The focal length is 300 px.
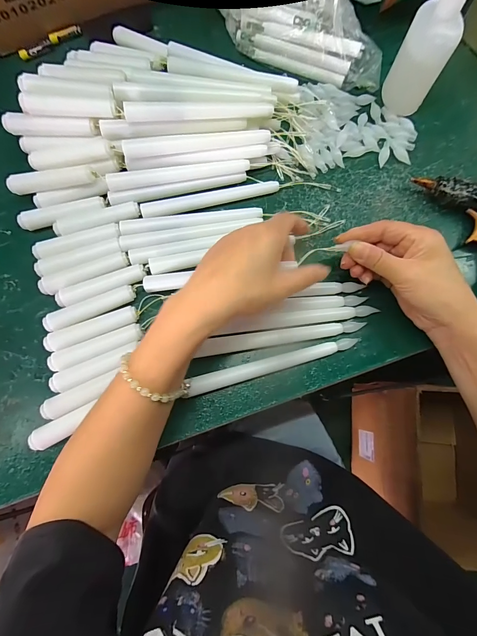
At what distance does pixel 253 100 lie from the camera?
1.040 ft

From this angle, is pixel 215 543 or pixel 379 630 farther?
pixel 215 543

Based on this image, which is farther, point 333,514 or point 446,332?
point 333,514

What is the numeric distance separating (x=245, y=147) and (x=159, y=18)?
0.25 m

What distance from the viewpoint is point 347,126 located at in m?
0.34

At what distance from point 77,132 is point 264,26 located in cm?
24.6

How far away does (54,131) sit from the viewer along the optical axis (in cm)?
31.9

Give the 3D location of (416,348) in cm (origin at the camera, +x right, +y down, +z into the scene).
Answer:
(17.3, 2.9, 29.4)

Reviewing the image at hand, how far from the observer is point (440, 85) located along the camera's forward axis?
1.170ft

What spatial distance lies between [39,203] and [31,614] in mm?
339

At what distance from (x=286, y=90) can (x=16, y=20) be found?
0.32 meters

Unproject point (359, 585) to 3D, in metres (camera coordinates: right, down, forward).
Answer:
(0.096, 0.211, 0.239)

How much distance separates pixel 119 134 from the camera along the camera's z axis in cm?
30.8

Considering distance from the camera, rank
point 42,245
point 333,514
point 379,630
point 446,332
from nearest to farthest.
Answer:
point 379,630, point 446,332, point 42,245, point 333,514

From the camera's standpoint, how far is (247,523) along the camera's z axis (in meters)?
0.33

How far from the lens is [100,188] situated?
32.3 cm

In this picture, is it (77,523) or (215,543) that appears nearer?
(77,523)

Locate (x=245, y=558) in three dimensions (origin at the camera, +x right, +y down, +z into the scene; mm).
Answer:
(7, 220, 277)

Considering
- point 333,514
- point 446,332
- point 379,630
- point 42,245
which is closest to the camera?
point 379,630

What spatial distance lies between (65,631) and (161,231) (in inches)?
12.06

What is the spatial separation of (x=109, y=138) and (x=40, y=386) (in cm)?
25.9

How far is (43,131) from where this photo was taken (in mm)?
316

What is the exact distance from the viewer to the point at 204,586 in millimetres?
231
